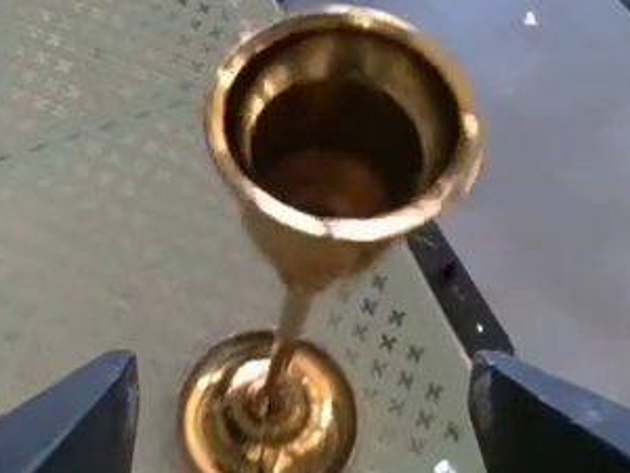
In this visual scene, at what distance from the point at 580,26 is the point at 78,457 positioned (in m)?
1.86

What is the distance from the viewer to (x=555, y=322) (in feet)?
4.50

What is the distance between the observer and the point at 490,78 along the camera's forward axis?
1.62m

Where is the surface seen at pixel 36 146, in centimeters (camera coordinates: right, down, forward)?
(-12.2, -4.0, 28.9)

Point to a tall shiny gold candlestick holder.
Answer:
[307, 259]

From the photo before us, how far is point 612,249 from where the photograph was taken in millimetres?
1460

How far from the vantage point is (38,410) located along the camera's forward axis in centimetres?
7.8

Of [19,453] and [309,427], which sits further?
[309,427]

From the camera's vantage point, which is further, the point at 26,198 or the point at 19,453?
the point at 26,198

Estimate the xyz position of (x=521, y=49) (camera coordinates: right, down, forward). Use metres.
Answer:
(0.485, -0.442, 1.674)

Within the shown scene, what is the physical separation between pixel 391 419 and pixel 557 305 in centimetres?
122.0

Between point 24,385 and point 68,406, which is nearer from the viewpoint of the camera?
point 68,406

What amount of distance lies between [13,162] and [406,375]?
0.19m

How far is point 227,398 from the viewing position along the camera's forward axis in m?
0.24

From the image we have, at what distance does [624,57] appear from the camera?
66.79 inches

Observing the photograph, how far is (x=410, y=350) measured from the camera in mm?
269

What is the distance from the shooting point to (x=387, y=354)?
10.53 inches

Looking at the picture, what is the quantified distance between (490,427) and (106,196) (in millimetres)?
219
